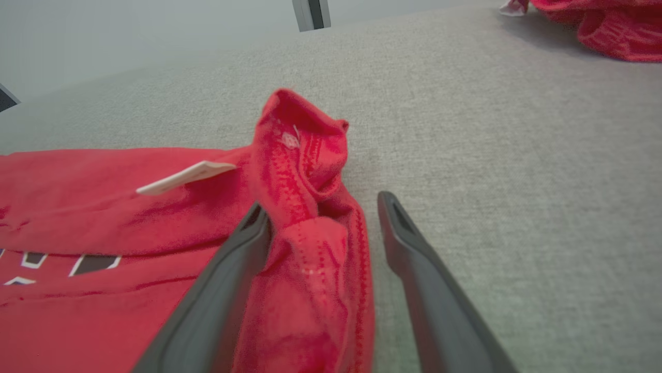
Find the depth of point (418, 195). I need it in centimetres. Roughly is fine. 12
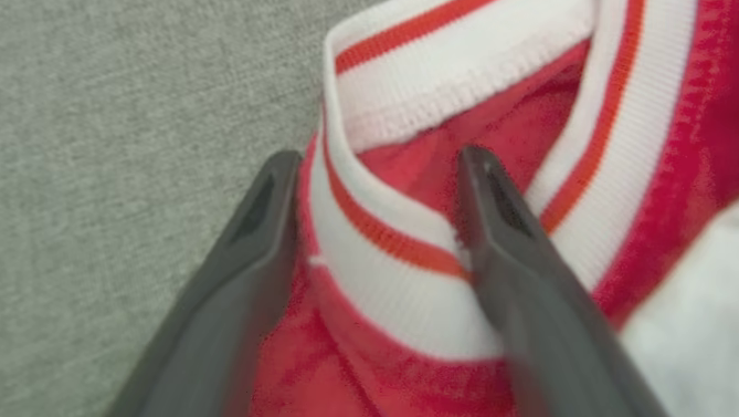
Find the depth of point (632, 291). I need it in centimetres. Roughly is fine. 9
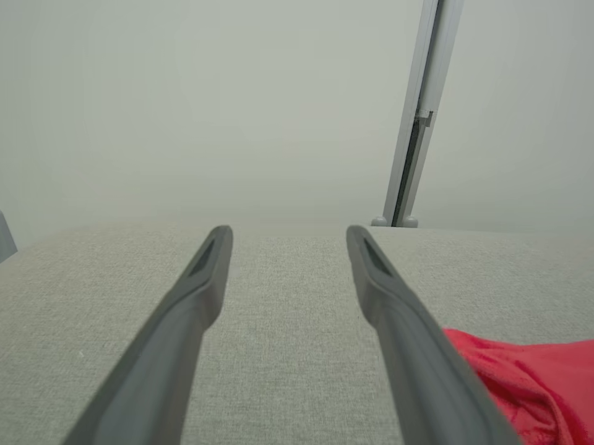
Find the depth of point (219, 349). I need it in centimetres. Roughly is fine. 24
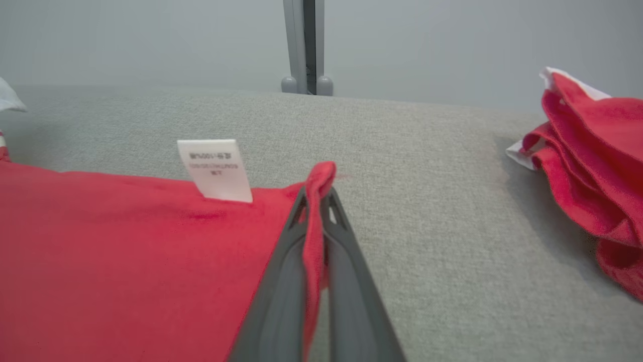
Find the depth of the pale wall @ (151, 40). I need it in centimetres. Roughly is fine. 55
